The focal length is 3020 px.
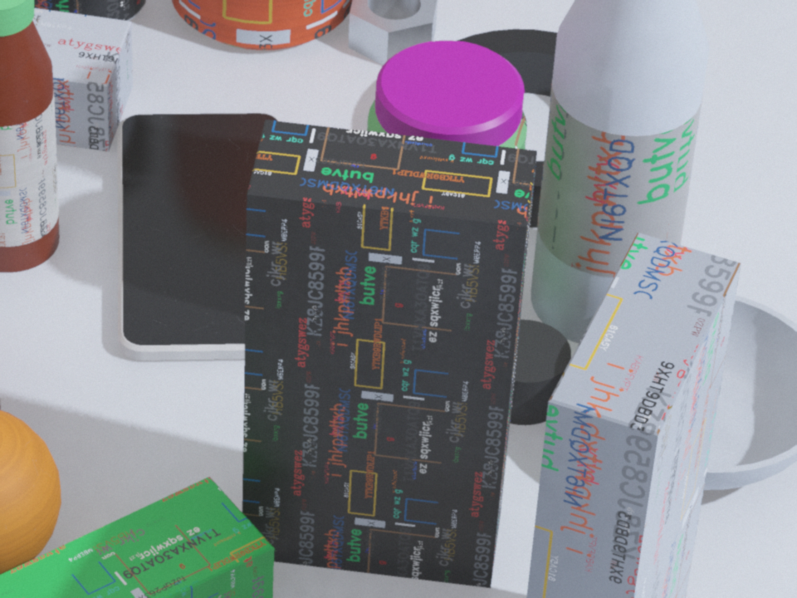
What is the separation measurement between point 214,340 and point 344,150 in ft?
0.673

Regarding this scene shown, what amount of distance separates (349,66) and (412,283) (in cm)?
35.0

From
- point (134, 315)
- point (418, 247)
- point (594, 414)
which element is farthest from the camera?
point (134, 315)

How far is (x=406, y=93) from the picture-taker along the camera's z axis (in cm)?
116.9

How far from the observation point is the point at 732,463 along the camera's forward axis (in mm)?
1207

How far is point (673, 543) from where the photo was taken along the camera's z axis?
3.462 feet

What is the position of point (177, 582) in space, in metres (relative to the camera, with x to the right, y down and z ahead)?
(-0.081, 0.104, 1.104)

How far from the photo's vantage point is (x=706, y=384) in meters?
1.020

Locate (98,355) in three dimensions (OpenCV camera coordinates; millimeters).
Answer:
(-124, 23, 1242)

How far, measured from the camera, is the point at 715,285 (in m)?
1.003

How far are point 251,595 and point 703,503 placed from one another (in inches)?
7.51

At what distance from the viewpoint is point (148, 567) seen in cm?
110.8

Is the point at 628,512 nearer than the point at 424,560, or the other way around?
the point at 628,512

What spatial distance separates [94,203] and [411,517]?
0.836 ft

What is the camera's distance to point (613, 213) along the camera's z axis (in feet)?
3.964

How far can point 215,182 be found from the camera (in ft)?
4.305

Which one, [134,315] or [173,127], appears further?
[173,127]

